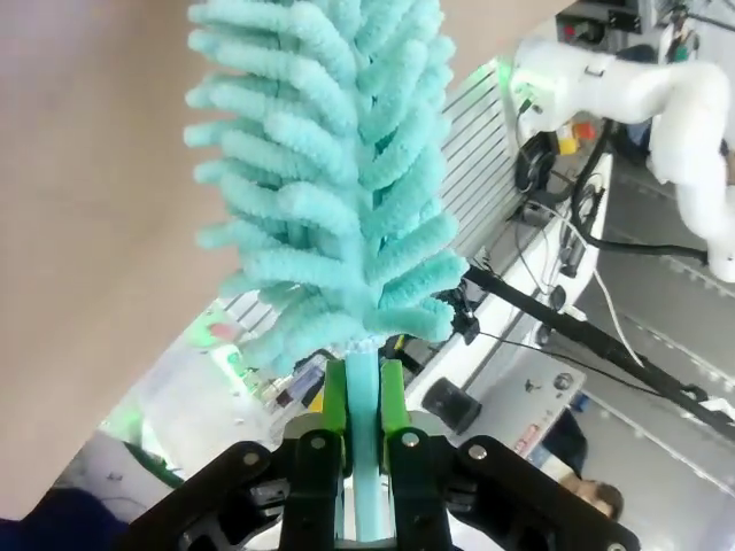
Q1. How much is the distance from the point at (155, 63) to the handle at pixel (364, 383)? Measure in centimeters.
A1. 24 centimeters

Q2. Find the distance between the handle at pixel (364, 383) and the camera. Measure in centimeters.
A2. 12 centimeters

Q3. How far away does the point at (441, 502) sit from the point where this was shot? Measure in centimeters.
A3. 8 centimeters

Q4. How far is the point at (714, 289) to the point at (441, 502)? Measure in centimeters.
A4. 459 centimeters

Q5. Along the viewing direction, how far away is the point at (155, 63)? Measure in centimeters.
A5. 22 centimeters

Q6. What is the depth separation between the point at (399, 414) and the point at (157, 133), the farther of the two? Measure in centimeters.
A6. 13 centimeters

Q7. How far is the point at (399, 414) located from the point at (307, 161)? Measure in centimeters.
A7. 7 centimeters

